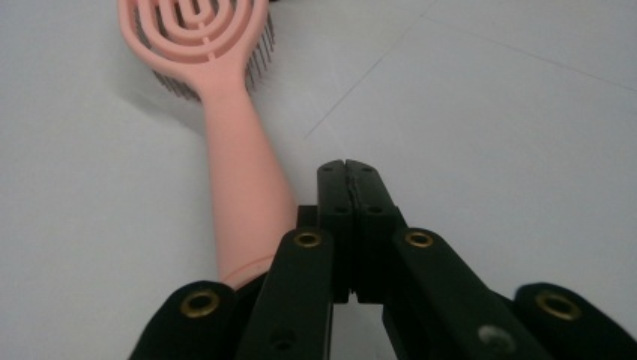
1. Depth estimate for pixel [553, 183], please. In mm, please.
145 mm
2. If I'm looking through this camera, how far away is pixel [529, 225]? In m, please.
0.133 m
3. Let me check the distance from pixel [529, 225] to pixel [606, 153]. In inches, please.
2.5 in
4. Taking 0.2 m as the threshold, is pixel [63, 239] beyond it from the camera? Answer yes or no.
no
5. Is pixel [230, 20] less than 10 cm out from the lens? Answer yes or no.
no
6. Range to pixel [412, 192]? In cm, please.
14.0 cm
